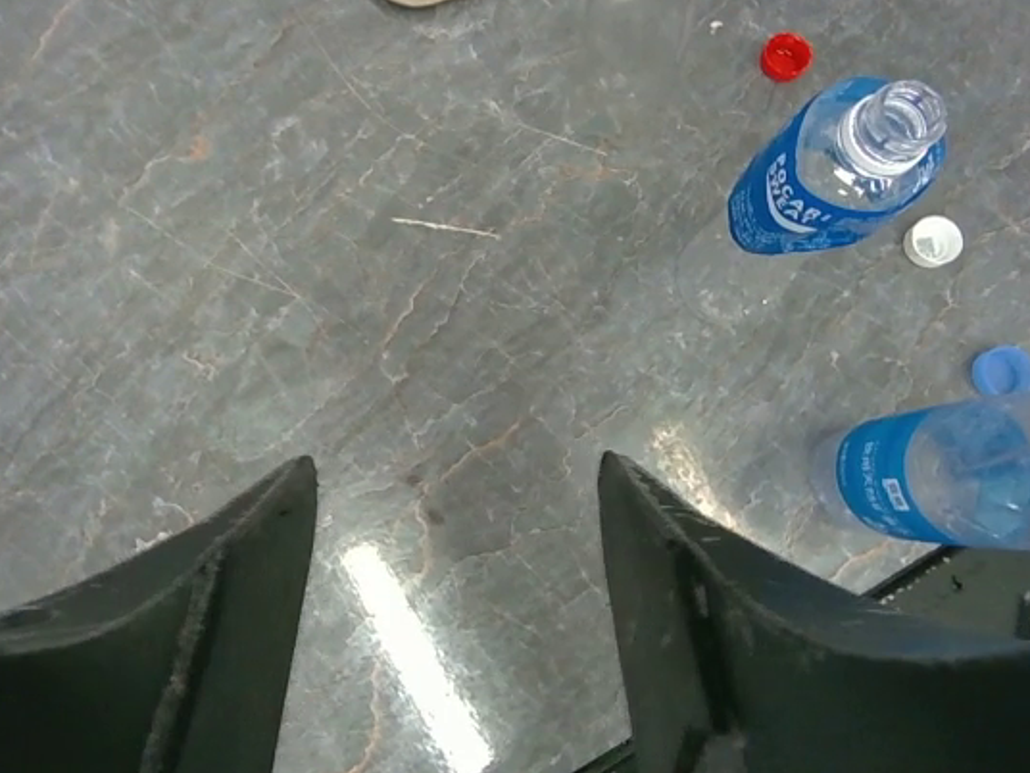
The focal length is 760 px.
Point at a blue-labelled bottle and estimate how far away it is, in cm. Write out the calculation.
Location: (859, 152)
Edges: (761, 253), (926, 87)
Apparent span = sqrt((926 - 761)^2 + (253 - 87)^2) = 234 px
True span: about 9.2 cm
Distance from the camera = focal length * true span / apparent span = 760 * 9.2 / 234 = 29.9 cm
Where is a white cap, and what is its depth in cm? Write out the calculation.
Location: (936, 239)
Edges: (914, 262), (953, 223)
Apparent span = sqrt((953 - 914)^2 + (262 - 223)^2) = 55 px
True span: about 3.6 cm
Distance from the camera = focal length * true span / apparent span = 760 * 3.6 / 55 = 49.7 cm
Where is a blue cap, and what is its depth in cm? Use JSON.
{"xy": [1004, 372], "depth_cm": 45.5}
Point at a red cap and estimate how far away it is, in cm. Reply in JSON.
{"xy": [786, 56], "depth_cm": 49.2}
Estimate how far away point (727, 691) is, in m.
0.07
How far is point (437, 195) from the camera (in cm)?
47.6
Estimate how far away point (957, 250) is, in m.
0.46
